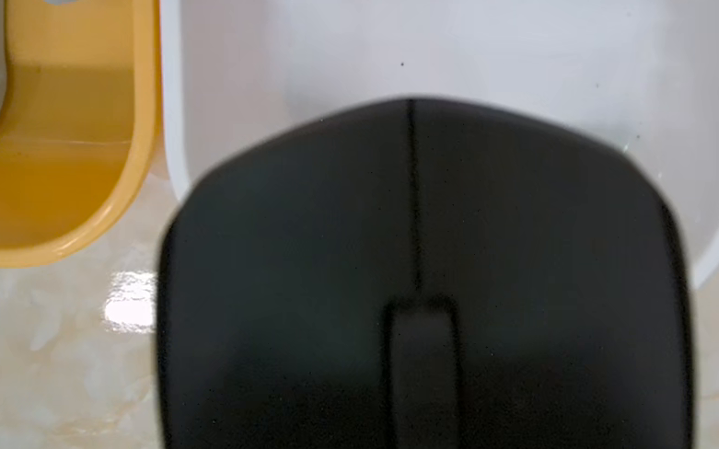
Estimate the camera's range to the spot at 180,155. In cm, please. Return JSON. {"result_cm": 18.0}
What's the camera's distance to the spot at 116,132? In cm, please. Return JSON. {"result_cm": 25.1}
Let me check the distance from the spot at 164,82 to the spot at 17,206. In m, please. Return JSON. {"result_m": 0.085}
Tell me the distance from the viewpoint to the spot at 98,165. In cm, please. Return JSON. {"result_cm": 24.9}
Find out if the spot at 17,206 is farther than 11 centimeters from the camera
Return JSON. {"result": true}
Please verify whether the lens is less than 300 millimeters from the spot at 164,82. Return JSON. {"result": true}
